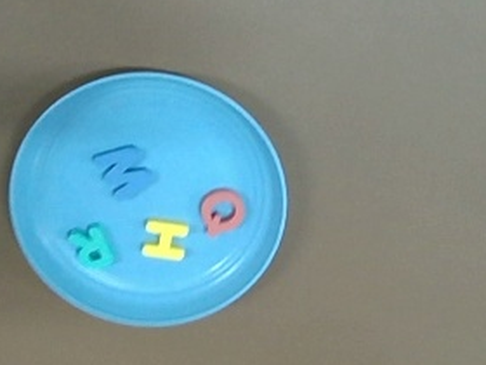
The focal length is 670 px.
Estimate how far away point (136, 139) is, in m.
0.481
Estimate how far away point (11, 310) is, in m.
0.536
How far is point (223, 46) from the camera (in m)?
0.463
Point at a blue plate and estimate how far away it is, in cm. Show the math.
Pixel: (150, 190)
Endpoints: (9, 199), (285, 199)
Size in pixels = 285 - 9 = 276 px
Real size: about 19.6 cm
Distance = focal length * real size / size in pixels = 670 * 19.6 / 276 = 47.6 cm
